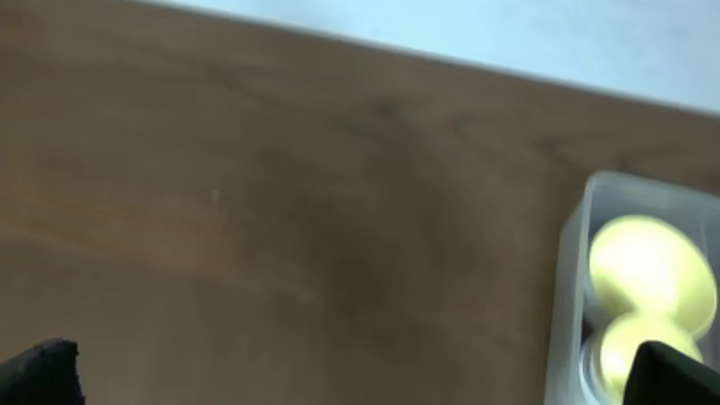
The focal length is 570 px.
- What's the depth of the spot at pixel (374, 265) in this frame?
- 58.7 cm
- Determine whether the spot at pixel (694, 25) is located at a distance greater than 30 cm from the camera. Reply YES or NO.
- YES
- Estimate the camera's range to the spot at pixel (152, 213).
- 59.1 cm
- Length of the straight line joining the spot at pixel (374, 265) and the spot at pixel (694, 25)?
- 43.4 cm
